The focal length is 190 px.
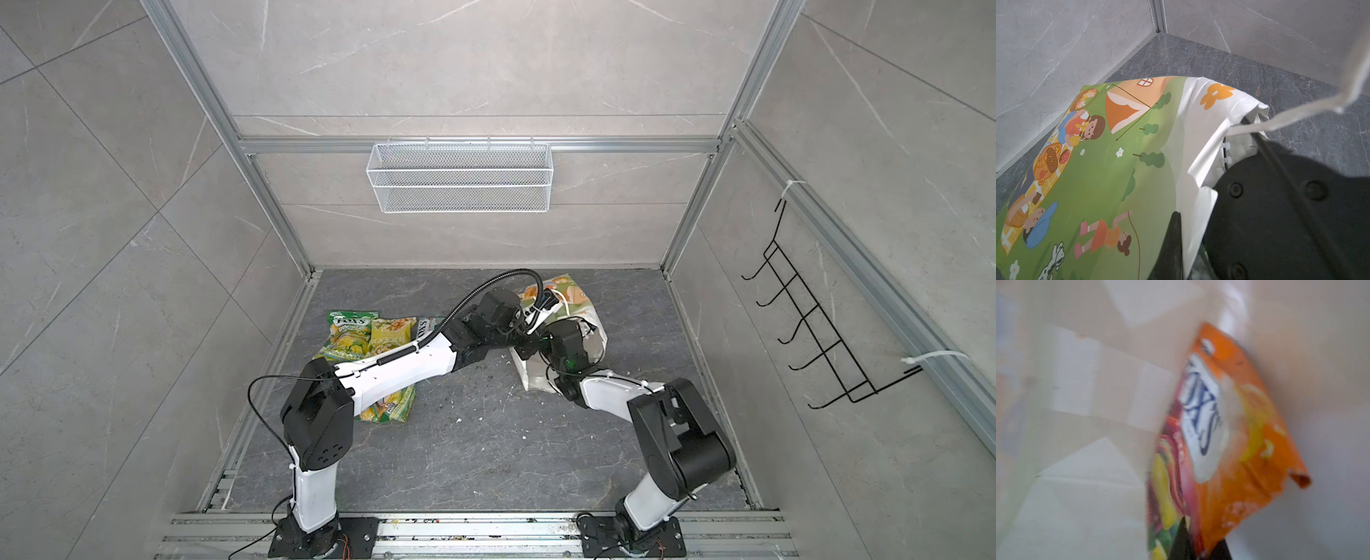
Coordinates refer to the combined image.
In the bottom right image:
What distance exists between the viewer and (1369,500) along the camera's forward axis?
0.073 m

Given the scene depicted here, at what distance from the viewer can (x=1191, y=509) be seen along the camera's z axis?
0.083m

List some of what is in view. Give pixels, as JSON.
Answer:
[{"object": "orange packet", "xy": [1246, 432]}]

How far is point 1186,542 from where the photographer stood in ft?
0.243

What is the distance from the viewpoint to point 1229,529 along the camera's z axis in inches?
2.70

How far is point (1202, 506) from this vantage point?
0.251ft

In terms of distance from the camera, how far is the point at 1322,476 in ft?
0.288

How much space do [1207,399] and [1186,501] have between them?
5.0 cm

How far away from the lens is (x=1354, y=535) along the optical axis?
75 mm

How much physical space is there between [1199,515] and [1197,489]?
1.0 centimetres

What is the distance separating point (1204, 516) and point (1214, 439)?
3.1 cm

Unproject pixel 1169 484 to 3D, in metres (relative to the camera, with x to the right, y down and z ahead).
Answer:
(-0.008, 0.038, 0.117)

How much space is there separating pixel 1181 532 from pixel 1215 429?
0.142 ft

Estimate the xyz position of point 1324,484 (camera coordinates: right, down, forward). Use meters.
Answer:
(0.072, 0.031, 0.087)

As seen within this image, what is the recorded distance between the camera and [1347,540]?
77 mm
